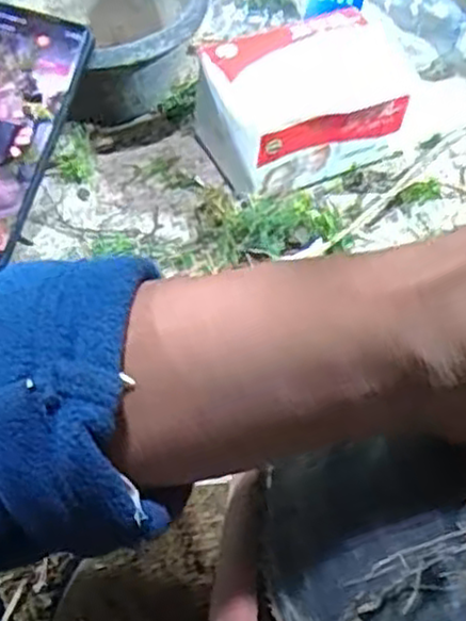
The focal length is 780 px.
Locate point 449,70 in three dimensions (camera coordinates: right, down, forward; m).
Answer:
(0.167, -0.183, 0.665)

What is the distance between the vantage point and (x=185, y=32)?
558mm

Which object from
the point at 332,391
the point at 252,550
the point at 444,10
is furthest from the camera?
the point at 444,10

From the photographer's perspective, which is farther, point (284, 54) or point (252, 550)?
point (284, 54)

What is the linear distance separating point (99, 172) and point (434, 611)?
41.5cm

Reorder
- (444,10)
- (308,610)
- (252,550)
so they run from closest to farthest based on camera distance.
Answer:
(308,610) < (252,550) < (444,10)

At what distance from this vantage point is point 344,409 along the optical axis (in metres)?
0.217

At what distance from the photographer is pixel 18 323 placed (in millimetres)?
231

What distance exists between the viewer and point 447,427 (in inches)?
8.40

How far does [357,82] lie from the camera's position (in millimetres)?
533

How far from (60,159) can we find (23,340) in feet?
1.173

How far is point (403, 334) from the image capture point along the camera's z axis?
0.202 metres

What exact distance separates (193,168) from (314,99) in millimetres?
101

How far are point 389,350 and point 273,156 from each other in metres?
0.340

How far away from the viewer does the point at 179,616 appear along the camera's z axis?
1.156 feet

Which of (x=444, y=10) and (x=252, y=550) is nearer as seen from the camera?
(x=252, y=550)

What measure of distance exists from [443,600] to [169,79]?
480 millimetres

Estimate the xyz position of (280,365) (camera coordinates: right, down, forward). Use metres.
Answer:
(0.013, 0.016, 0.217)

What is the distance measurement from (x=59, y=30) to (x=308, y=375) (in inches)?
15.30

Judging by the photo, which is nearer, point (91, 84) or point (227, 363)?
point (227, 363)

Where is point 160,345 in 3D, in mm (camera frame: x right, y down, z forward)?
(-21, 11, 226)

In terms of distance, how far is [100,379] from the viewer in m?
0.213

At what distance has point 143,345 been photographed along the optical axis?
0.746 ft
